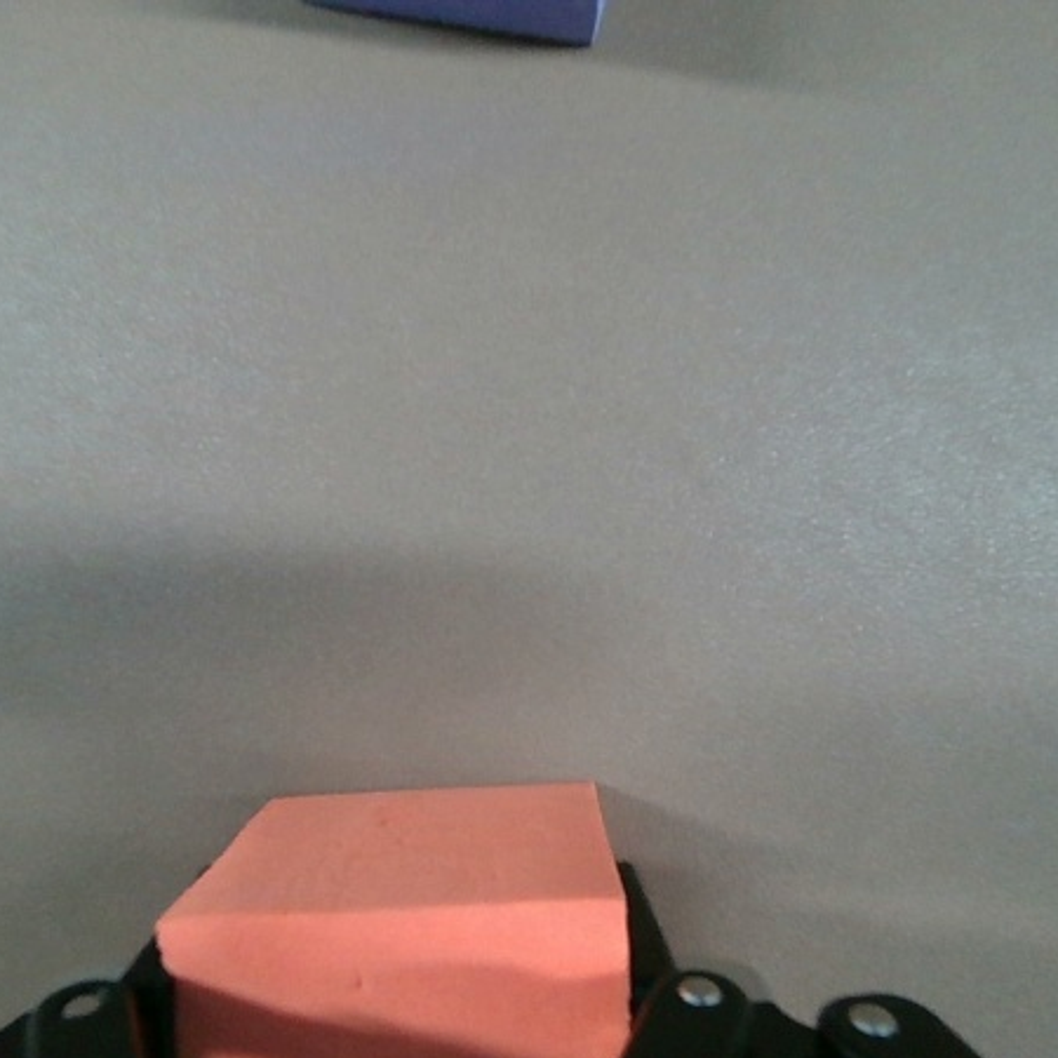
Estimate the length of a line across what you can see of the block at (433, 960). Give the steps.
Real size ≈ 5.8 cm
Edge pixels: (171, 973), (627, 952)
Size in the image = √((627 - 171)² + (973 - 952)²) = 456 px
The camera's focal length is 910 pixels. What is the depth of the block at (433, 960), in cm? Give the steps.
Distance = focal length · real size / size in the image = 910 · 5.8 / 456 = 11.6 cm
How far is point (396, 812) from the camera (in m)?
0.159
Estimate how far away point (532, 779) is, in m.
0.170
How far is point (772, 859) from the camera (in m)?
0.166
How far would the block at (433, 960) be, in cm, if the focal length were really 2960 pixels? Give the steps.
Distance = focal length · real size / size in the image = 2960 · 5.8 / 456 = 37.6 cm
